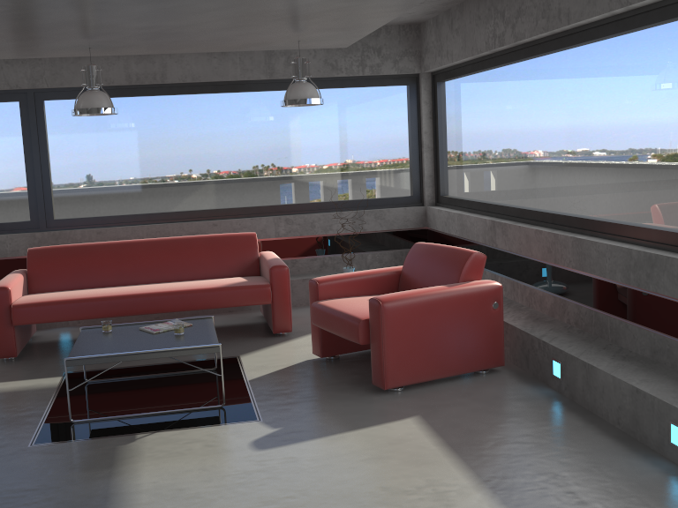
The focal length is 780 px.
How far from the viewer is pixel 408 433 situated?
15.3 feet

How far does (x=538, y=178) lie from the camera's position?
662cm

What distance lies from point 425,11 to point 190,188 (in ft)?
10.2

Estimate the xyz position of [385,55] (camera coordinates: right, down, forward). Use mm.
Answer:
(510, -2199, 8648)

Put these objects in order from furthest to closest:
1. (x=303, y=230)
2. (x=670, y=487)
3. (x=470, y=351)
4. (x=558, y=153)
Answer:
(x=303, y=230), (x=558, y=153), (x=470, y=351), (x=670, y=487)

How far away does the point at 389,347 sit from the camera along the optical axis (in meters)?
5.33

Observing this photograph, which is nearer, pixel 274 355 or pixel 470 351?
pixel 470 351

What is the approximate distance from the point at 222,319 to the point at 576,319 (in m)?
3.66

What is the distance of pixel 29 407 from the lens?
5401 mm

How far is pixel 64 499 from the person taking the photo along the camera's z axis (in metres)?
3.93

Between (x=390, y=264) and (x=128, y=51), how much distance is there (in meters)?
3.75

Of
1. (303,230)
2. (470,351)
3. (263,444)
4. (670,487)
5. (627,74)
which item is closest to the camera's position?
(670,487)

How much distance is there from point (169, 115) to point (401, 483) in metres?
5.57

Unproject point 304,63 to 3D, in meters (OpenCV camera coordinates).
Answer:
(-0.31, -1.68, 6.87)

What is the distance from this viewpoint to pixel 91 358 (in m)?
5.02

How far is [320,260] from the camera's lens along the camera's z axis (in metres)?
8.78

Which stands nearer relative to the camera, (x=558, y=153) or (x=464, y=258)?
(x=464, y=258)

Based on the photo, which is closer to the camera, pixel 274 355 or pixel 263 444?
pixel 263 444

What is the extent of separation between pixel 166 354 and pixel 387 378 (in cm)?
149

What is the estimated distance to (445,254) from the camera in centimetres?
603

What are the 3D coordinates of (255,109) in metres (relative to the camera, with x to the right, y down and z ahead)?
(-0.92, -1.59, 8.57)

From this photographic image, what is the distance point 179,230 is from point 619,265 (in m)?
4.80

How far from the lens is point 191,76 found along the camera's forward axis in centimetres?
823
